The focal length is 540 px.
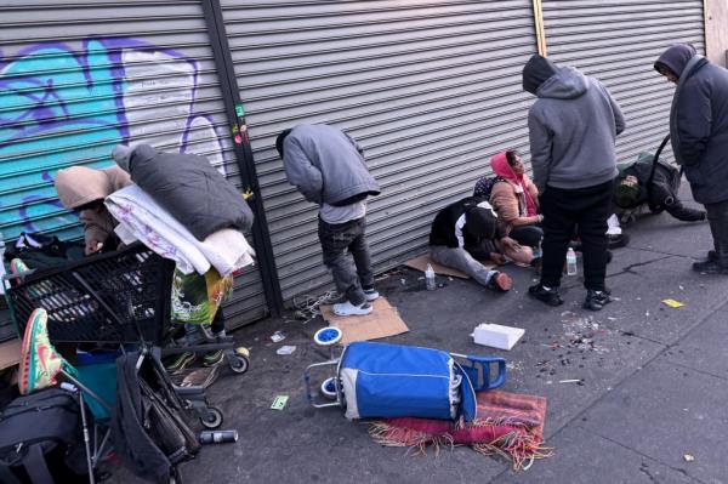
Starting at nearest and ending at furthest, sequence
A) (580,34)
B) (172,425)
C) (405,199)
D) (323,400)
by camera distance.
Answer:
(172,425)
(323,400)
(405,199)
(580,34)

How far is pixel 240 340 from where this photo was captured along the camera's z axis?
4484 mm

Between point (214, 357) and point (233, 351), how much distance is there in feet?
0.74

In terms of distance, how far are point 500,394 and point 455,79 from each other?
3.76 metres

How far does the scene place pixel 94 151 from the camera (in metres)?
3.82

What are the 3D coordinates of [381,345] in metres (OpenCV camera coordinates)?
(0.10, 0.61, 3.18)

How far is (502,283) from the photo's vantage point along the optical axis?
4.70 m

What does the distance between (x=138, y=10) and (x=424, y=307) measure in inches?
127

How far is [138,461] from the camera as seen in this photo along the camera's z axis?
2.44 metres

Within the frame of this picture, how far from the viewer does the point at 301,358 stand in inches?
159

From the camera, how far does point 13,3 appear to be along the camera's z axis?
3.43 m

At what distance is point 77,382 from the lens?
2.72 meters

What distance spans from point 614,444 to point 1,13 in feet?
14.5

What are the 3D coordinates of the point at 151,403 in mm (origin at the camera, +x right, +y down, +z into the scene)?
(-1031, 781, 2596)

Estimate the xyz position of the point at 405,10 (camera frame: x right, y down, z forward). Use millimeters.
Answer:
(415, -2299, 5320)

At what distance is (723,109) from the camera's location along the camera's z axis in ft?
13.8

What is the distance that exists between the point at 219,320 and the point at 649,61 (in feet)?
24.4

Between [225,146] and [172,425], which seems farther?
[225,146]

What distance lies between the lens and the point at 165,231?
2918 millimetres

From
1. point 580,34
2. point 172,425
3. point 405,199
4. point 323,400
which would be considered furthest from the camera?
point 580,34

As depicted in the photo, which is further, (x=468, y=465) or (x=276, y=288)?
(x=276, y=288)

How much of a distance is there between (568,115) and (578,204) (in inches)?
26.3

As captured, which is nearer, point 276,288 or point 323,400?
point 323,400
